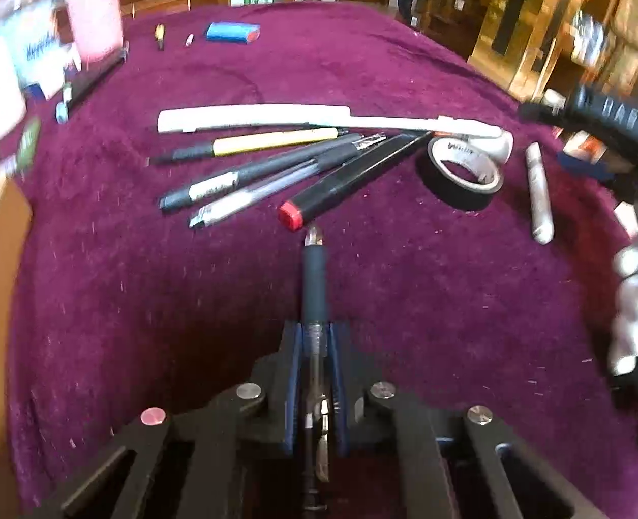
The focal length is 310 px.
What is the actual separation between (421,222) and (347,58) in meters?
0.257

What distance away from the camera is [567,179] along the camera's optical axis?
0.756 ft

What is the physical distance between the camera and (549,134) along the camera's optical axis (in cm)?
26.9

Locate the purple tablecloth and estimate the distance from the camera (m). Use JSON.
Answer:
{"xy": [216, 291], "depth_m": 0.141}

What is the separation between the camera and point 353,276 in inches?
5.99

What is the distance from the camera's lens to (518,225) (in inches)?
7.34

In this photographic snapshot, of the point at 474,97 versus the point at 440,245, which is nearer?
the point at 440,245

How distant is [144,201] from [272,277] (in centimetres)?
9.5

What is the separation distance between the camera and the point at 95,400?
0.103 meters

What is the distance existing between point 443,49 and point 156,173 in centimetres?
45.0

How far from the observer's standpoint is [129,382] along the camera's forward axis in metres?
0.111

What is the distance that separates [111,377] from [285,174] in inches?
5.69

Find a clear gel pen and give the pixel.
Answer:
(315, 291)

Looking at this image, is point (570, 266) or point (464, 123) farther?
point (464, 123)

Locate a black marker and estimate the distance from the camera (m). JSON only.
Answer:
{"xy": [348, 179], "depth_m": 0.174}

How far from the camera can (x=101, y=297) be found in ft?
0.425

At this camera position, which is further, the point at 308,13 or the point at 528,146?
the point at 308,13

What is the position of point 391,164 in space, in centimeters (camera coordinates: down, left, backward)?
(-6.3, -4.8, -19.7)

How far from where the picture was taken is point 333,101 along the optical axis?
247mm

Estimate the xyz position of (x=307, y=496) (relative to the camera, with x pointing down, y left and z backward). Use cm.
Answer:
(7.5, 0.3, -7.8)
